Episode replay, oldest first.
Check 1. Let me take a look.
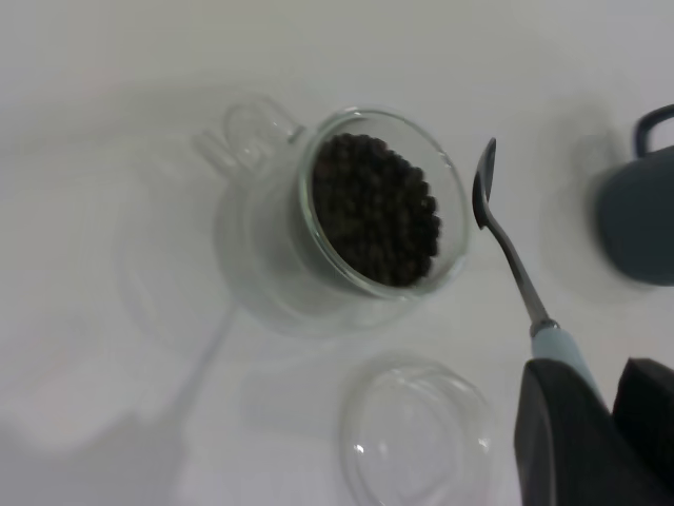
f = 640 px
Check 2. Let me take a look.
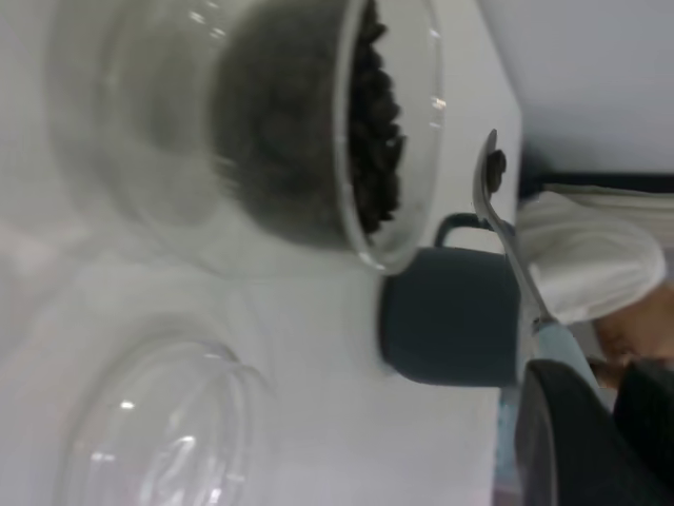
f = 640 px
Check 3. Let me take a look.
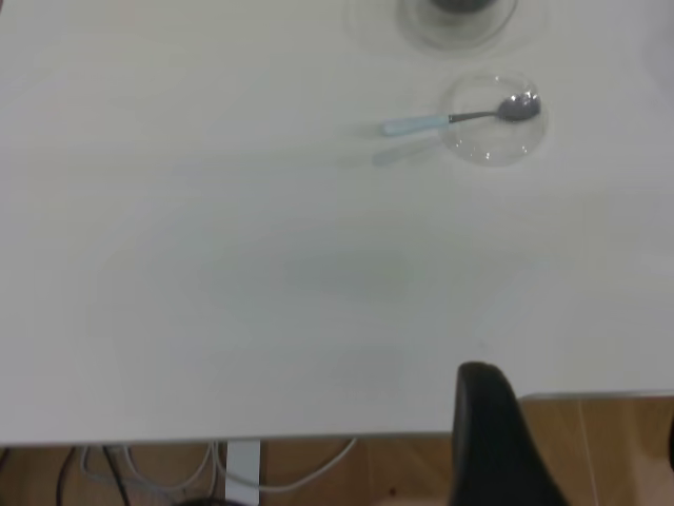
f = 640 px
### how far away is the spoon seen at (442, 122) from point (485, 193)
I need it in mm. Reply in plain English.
The distance separating point (485, 193) and the spoon seen at (442, 122) is roughly 75mm.

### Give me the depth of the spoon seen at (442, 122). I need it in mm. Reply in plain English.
The distance between the lens and the spoon seen at (442, 122) is 548mm.

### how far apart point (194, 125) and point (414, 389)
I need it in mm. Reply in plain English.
A straight line from point (194, 125) to point (414, 389) would be 291mm long.

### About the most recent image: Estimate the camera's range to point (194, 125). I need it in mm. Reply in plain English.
The estimated depth of point (194, 125) from the camera is 556mm.

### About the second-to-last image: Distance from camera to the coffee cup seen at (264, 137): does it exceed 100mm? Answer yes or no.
Yes.

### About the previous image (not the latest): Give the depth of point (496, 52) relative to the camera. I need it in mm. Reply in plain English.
Along the camera's viewing axis, point (496, 52) is 733mm out.

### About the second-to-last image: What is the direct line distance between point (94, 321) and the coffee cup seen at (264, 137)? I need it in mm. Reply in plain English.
Measured point to point, point (94, 321) and the coffee cup seen at (264, 137) are 76mm apart.

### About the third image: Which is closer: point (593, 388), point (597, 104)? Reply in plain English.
Of the two, point (593, 388) and point (597, 104), the one nearest the camera is point (593, 388).

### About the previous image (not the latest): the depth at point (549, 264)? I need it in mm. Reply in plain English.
From where the picture was taken, point (549, 264) is about 1046mm away.

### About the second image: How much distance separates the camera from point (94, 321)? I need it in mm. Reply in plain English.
The distance between the lens and point (94, 321) is 194mm.

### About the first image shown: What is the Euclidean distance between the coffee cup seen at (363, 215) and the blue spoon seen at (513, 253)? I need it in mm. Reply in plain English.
The direct distance between the coffee cup seen at (363, 215) and the blue spoon seen at (513, 253) works out to 165mm.

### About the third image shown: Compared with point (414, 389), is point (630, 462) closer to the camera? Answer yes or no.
No.

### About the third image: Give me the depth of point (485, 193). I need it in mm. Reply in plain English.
The distance between the camera and point (485, 193) comes out to 523mm.

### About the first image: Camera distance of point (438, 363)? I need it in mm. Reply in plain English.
The picture puts point (438, 363) at a depth of 369mm.

